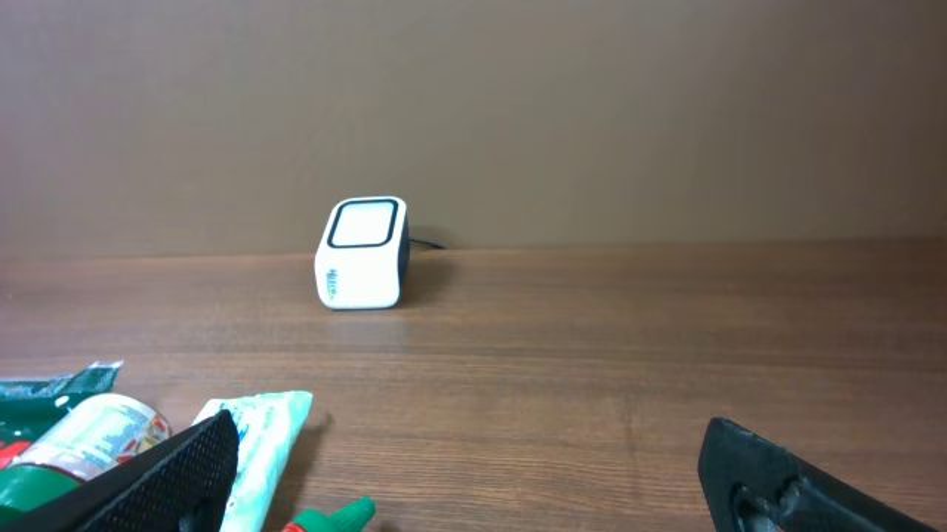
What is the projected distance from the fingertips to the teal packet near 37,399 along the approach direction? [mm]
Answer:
Roughly 222 millimetres
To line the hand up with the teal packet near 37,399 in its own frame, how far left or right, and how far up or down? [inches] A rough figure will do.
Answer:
13 inches to the left, 7 inches down
